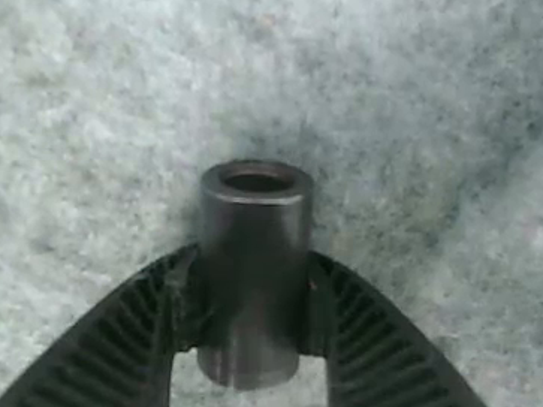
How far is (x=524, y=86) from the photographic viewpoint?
0.111 metres

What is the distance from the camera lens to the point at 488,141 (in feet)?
0.374

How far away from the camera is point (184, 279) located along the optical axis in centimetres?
10.7

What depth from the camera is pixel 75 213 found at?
118 millimetres

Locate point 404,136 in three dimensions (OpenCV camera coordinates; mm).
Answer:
(22, -11, 114)

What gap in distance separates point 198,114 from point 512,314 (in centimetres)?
6.8

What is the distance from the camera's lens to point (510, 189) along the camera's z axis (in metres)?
0.117

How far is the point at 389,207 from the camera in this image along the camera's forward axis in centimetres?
11.8

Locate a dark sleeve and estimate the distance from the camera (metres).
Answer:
(256, 243), 0.104 metres

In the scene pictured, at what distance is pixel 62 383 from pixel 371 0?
0.072m

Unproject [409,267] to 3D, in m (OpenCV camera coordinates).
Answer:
(0.025, 0.011, 0.122)

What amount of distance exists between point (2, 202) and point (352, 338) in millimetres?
64

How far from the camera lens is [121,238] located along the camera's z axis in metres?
0.120

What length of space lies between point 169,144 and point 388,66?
39 millimetres

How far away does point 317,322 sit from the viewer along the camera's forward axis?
0.360ft
